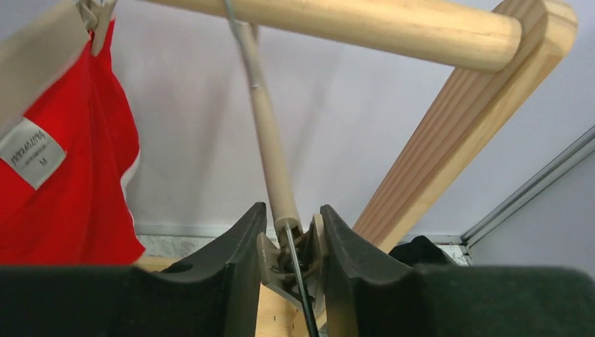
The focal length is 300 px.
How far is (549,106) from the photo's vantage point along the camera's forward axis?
50.7 centimetres

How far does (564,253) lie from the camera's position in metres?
0.633

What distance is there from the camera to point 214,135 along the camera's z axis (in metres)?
0.494

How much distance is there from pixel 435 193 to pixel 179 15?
34.1 centimetres

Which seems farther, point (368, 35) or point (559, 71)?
point (559, 71)

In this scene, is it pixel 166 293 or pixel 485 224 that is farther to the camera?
pixel 485 224

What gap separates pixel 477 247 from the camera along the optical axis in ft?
2.747

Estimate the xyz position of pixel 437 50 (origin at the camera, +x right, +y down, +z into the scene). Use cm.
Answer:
(6.5, -5.6, 13.9)

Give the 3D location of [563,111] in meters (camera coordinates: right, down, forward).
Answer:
(0.459, -0.103, 0.516)

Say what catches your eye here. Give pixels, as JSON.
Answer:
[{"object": "hanger", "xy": [269, 147]}]

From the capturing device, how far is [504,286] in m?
0.033

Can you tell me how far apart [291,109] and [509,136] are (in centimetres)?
41.2

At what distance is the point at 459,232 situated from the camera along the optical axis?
2.675 feet

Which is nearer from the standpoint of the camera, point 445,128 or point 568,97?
point 445,128

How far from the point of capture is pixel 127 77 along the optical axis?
405 millimetres

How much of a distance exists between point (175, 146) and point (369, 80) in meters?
0.329

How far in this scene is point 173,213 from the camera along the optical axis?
644 mm

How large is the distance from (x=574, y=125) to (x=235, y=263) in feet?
2.319
